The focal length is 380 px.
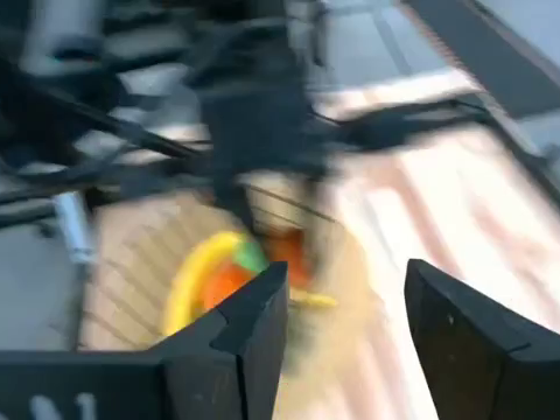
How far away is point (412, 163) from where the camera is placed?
2.160ft

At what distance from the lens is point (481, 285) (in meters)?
0.503

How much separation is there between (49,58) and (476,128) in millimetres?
924

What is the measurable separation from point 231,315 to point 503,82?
2604 mm

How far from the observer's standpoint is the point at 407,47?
2485mm

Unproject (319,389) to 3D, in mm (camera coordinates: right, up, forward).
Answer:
(48, -216, 450)

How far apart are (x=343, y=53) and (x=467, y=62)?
799 millimetres

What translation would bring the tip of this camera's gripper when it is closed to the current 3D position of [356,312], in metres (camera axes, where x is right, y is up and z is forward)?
(0.084, -0.119, 0.395)

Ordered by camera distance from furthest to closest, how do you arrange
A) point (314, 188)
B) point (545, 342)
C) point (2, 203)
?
point (2, 203), point (314, 188), point (545, 342)

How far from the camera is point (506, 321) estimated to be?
2.59 inches

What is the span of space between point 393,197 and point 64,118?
0.505m

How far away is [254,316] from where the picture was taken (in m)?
0.070

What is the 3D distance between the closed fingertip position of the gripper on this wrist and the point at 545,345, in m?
0.056

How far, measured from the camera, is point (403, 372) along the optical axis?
449 millimetres

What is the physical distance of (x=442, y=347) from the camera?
78 millimetres

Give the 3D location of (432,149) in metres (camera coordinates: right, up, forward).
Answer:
(0.281, 0.111, 0.675)

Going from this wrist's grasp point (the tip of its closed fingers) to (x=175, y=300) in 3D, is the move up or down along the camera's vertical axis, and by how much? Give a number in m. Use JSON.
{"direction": "down", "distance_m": 0.099}

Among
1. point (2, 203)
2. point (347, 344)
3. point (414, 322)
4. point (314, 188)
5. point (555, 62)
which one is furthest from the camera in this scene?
point (555, 62)

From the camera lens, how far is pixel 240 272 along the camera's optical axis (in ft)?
1.668

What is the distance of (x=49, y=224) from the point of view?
664 mm

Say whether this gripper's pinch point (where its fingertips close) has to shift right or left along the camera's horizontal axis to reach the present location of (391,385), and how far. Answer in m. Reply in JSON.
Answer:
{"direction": "right", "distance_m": 0.115}

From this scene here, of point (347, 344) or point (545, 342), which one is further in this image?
point (347, 344)

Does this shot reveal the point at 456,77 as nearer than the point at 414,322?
No

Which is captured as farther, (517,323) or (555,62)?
(555,62)

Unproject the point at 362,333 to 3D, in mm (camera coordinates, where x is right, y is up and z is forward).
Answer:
(108, -161, 485)

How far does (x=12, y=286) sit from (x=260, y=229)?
53.3 cm

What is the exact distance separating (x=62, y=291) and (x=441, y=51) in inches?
101.14
